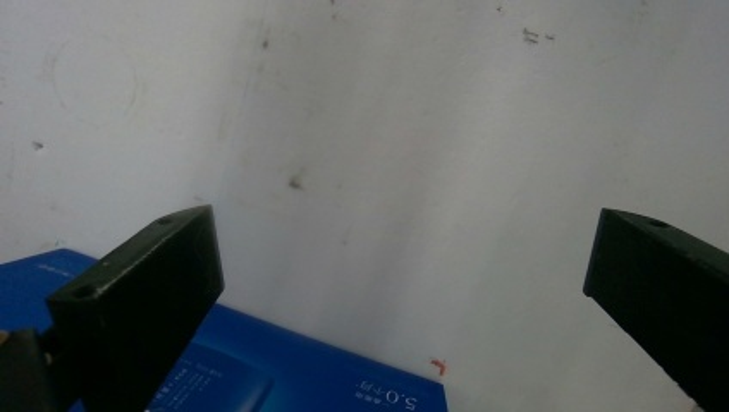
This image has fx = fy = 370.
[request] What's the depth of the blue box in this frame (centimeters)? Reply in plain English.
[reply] The blue box has a depth from the camera of 18.8 cm.
